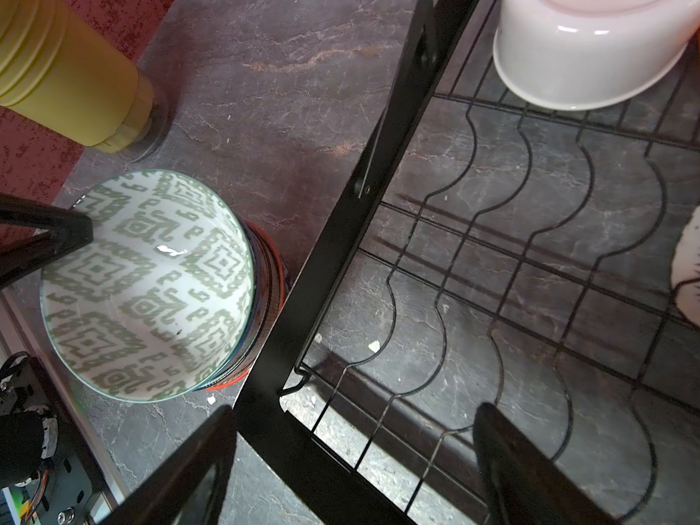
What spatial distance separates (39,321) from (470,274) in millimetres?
518

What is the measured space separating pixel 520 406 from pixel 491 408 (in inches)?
4.94

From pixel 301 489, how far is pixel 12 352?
0.476 metres

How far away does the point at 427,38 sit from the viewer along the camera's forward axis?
172mm

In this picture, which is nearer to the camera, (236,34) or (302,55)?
(302,55)

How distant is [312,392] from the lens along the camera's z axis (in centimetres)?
23.3

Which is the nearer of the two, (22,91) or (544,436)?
(544,436)

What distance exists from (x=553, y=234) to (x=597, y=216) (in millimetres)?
27

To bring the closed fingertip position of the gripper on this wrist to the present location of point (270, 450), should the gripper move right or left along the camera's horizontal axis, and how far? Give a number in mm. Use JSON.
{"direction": "left", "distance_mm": 44}

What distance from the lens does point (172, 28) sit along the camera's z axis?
42.1 cm

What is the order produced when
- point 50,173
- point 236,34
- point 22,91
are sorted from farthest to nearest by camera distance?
point 50,173 > point 236,34 > point 22,91

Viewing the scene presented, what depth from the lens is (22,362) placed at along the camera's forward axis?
35.8cm

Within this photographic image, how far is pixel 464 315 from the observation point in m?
0.204

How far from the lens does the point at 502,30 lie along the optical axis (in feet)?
0.599

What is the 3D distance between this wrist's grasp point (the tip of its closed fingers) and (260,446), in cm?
9.7

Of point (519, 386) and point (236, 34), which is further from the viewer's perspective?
point (236, 34)

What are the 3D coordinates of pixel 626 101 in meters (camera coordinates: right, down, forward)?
(0.179, -0.098, 0.188)

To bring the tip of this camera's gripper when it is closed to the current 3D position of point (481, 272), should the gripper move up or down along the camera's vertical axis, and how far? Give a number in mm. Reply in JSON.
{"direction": "up", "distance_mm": 42}

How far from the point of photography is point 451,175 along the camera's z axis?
22.5cm

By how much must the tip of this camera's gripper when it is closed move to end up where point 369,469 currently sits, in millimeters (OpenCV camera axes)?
(15, 86, 112)

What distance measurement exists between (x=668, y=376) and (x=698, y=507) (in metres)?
0.058

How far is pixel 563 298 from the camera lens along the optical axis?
0.607 feet

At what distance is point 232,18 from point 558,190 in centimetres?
42.4

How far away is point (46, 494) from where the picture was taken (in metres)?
0.296

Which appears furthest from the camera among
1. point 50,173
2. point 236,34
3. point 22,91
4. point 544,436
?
point 50,173

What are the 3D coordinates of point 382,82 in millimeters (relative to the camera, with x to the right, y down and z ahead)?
(30, -158, 273)

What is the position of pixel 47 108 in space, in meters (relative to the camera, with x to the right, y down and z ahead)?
(-0.295, -0.141, 0.285)
